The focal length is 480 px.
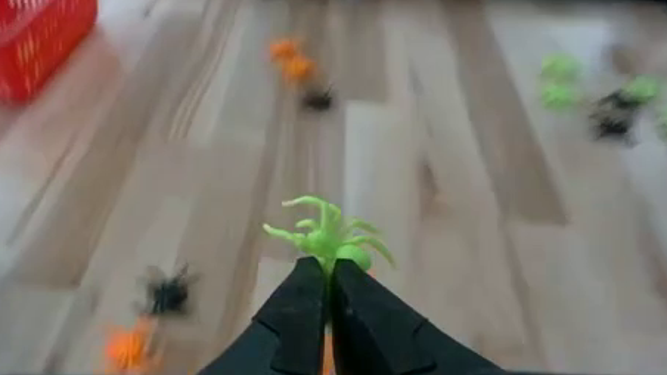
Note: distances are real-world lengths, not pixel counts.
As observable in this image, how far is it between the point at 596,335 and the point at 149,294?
0.219 metres

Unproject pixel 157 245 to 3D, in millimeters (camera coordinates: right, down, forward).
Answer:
(-95, 31, 249)

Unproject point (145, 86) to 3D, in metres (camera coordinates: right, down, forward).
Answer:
(-0.140, -0.075, 0.345)

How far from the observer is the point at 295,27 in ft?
1.383

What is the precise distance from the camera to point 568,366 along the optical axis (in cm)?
22.8

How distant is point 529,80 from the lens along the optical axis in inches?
15.51

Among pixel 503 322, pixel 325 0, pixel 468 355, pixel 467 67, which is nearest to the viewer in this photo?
pixel 468 355

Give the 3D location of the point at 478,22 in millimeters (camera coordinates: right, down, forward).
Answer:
(131, -150, 455)

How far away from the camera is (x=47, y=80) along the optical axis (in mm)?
338

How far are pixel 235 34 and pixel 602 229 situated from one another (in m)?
0.307

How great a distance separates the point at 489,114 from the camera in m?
0.358

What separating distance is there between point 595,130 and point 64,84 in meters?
0.385

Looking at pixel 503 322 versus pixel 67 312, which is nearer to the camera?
pixel 67 312

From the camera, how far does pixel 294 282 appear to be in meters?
0.089

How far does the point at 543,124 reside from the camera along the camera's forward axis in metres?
0.357

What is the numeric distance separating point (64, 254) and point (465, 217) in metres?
0.224

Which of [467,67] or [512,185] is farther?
[467,67]

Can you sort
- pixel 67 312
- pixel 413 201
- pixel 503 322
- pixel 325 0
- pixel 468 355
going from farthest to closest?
pixel 325 0, pixel 413 201, pixel 503 322, pixel 67 312, pixel 468 355

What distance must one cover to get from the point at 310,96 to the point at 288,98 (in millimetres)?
16

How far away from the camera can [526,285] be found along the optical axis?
0.844 feet

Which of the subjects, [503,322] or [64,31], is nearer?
[503,322]

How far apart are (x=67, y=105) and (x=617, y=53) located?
44.8 centimetres

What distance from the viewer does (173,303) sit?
0.740 feet
